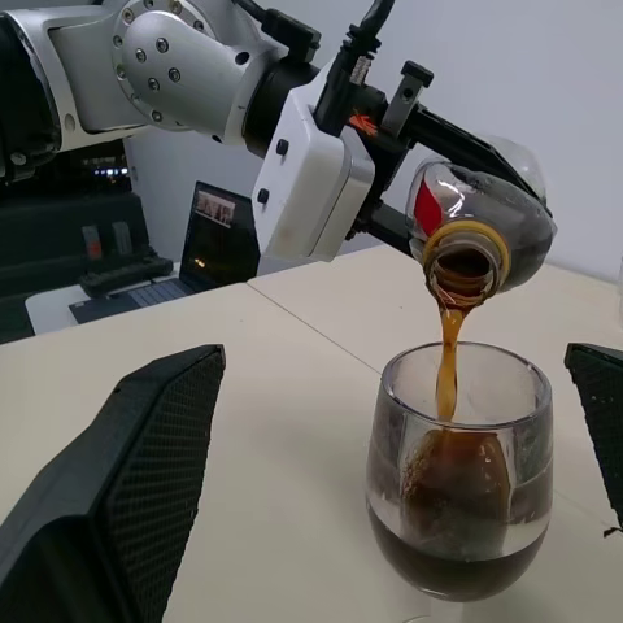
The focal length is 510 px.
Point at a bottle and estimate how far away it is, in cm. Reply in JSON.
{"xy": [482, 232], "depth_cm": 16.5}
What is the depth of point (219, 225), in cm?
96.4
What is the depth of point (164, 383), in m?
0.075
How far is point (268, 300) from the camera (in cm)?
68.0
